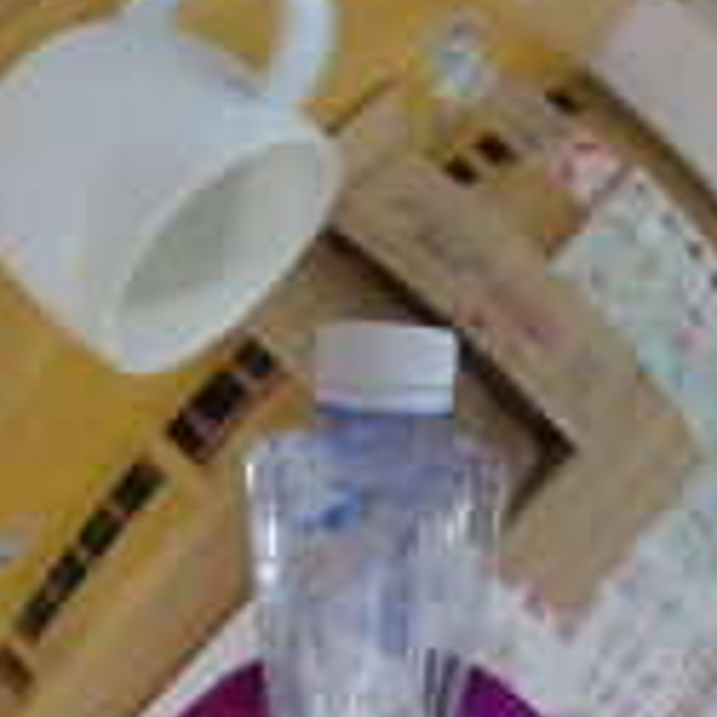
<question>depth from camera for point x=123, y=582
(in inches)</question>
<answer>I'd estimate 20 inches.</answer>
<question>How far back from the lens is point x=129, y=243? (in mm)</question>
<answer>91 millimeters, roughly.</answer>
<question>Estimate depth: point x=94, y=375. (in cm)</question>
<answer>31 centimeters, roughly.</answer>
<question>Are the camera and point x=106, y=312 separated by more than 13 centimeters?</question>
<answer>no</answer>
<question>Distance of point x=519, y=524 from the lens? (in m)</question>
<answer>Depth: 0.39 meters.</answer>
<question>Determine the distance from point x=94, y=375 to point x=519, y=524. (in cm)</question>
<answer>approx 35 centimeters</answer>
